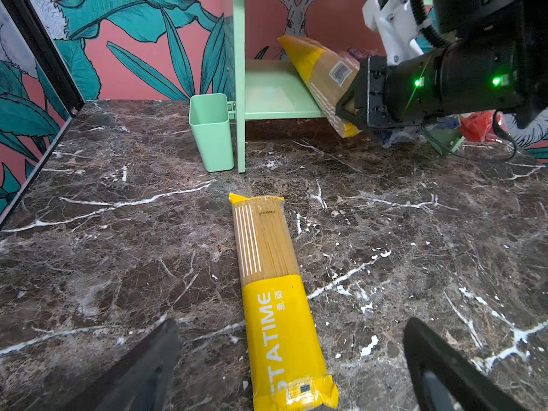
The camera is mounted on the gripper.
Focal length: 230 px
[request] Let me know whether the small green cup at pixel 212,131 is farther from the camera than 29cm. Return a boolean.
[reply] True
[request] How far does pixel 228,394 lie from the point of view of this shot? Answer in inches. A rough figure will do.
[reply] 10in
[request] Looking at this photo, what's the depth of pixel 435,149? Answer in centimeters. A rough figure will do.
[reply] 55cm
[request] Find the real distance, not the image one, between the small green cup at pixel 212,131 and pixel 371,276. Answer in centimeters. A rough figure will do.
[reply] 32cm
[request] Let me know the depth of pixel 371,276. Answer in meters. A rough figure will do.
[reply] 0.34m
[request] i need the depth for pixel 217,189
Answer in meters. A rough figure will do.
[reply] 0.42m
